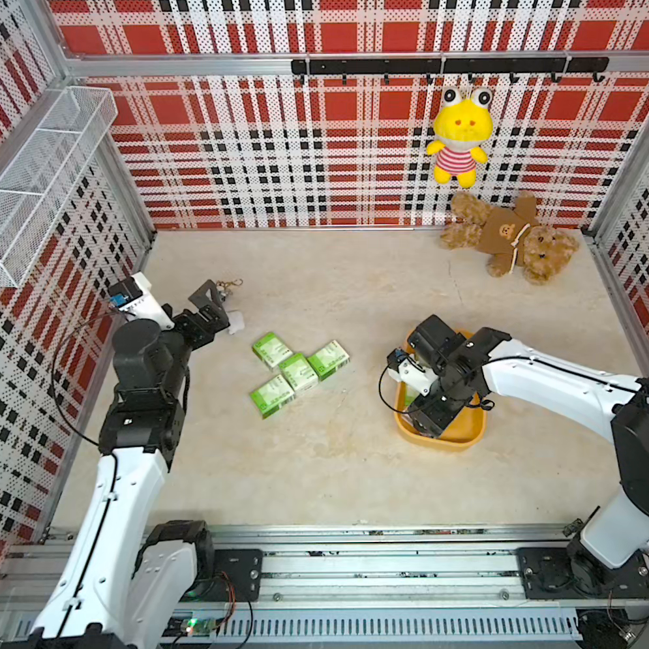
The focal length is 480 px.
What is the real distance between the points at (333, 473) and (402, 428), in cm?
15.0
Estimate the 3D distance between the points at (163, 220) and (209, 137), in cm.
30.7
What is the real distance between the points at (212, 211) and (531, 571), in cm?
103.4
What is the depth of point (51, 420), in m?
0.89
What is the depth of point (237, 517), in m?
0.81
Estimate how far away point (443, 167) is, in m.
1.03
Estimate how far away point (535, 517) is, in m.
0.82
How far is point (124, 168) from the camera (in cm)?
112.1
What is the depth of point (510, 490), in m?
0.84
